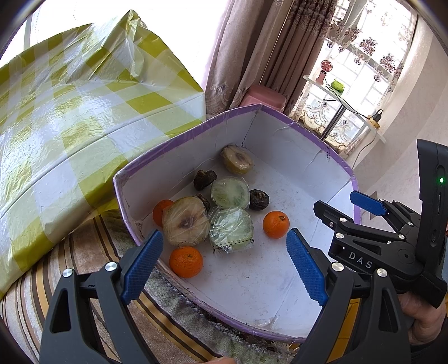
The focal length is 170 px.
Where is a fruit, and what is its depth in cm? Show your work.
Pixel: (185, 221)
Endpoints: (178, 199), (192, 245)
Size in the image = sqrt((192 - 178)^2 + (245 - 199)^2) = 48 px
Physical size ≈ 6.0 cm
Distance = focal length * physical size / size in the image = 170 * 6.0 / 48 = 21.2 cm
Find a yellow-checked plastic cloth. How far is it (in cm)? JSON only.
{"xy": [91, 97], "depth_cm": 20.4}
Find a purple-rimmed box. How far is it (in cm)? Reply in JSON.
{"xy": [254, 289], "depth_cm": 21.1}
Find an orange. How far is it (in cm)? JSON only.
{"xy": [185, 261], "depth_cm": 18.3}
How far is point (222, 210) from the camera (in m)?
0.239
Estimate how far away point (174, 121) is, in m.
0.209
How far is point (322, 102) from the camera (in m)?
1.385
